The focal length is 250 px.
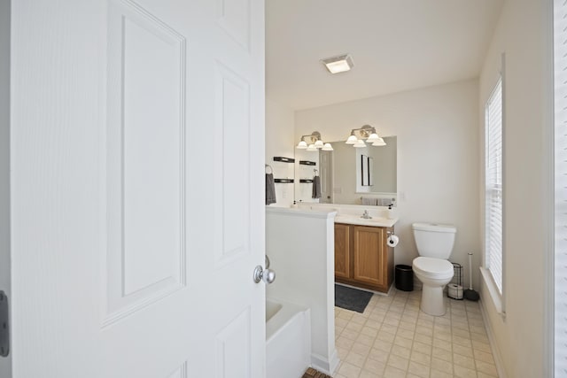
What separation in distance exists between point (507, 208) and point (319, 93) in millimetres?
2350

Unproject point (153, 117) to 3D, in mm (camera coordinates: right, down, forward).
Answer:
(-284, -157, 557)

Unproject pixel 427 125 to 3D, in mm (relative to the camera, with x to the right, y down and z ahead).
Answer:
(1741, -771, 3076)

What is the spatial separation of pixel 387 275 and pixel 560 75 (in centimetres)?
243

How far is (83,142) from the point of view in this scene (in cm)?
42

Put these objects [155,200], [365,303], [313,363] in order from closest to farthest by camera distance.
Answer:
[155,200], [313,363], [365,303]

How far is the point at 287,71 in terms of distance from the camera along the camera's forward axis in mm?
2619

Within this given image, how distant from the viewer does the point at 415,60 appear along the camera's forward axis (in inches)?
94.6

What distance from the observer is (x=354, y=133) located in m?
3.49

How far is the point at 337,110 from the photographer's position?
3.67m

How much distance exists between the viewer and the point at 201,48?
0.68 metres

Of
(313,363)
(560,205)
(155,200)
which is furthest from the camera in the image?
(313,363)

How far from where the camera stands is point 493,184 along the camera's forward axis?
2174 millimetres

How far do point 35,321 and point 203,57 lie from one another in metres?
0.65

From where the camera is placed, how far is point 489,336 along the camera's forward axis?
2.10 meters

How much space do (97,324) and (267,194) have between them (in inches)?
108

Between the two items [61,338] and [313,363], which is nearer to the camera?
[61,338]

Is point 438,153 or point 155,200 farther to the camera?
point 438,153

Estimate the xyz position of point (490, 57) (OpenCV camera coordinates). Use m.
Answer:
(1.73, -1.10, 2.13)

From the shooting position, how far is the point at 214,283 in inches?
28.7

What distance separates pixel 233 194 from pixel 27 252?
0.51m

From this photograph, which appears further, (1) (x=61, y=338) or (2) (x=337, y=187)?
(2) (x=337, y=187)

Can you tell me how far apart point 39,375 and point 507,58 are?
2.37 meters
